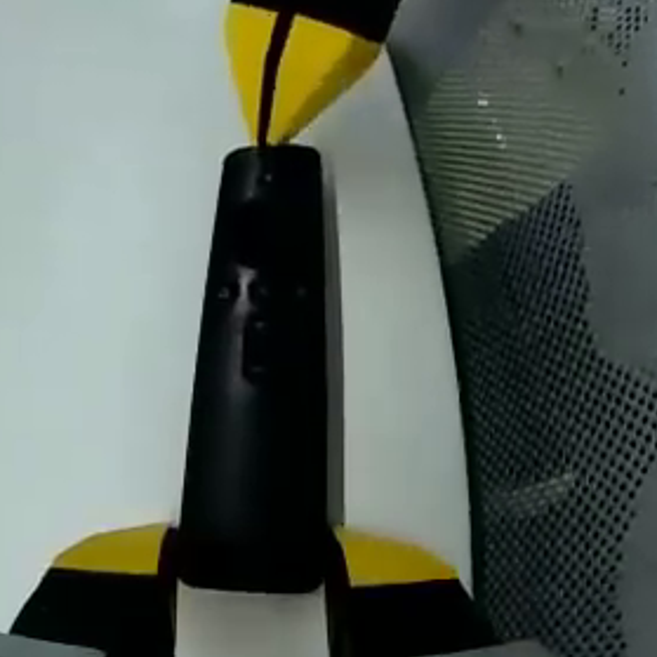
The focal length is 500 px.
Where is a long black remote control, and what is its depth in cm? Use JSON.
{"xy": [257, 528], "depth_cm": 10.7}
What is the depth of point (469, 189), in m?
0.199
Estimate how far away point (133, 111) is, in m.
0.226
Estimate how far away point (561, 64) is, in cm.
16.1
